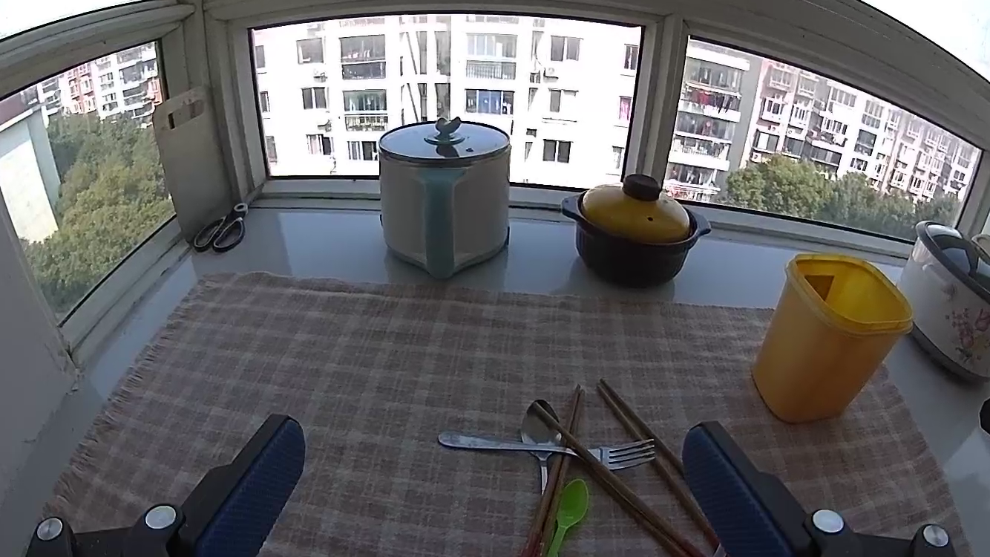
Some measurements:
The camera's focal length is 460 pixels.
Input: depth from camera for the green plastic spoon at (x=575, y=497)
(Unit: cm) A rough figure will do.
Output: 32
Input: I'm curious how wide the white pot at (x=443, y=176) is. (Unit: cm) A rough figure will do.
Output: 16
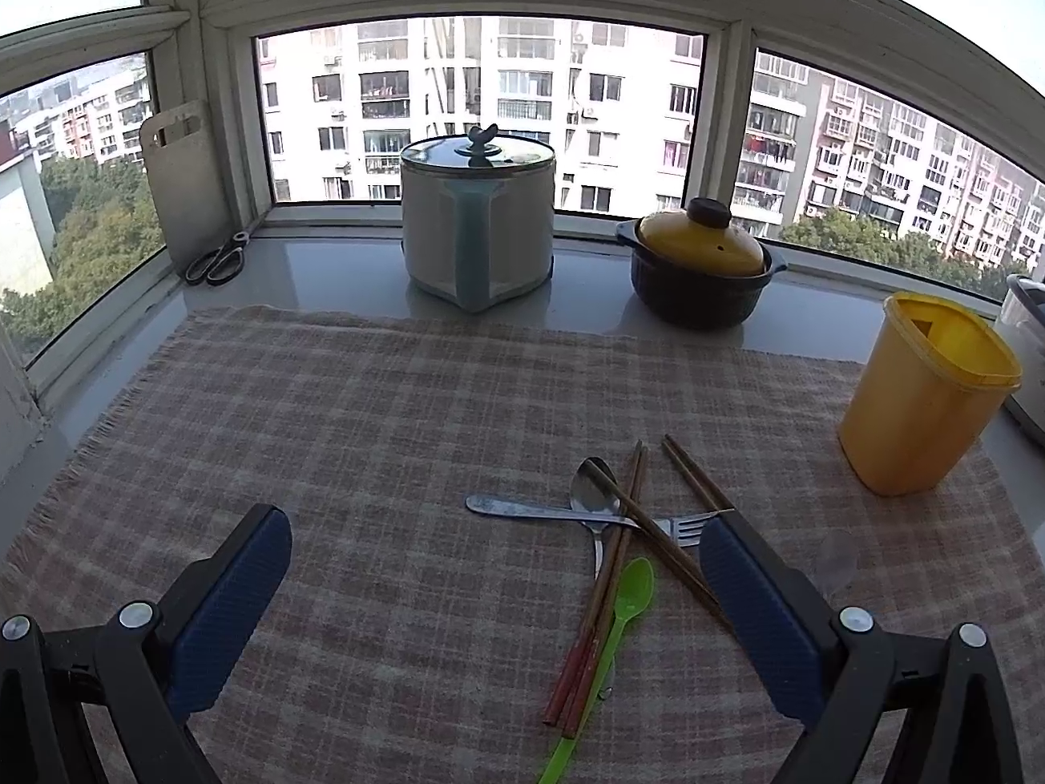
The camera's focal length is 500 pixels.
Input: depth from camera for the white pot at (x=481, y=192)
(Unit: cm) A rough figure will do.
Output: 42
